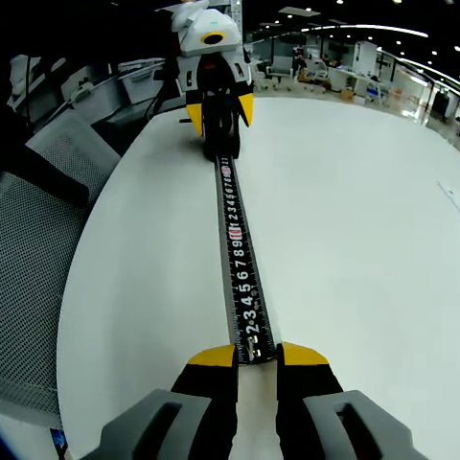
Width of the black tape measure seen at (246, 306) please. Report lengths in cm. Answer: About 2.6cm, judging by the image.
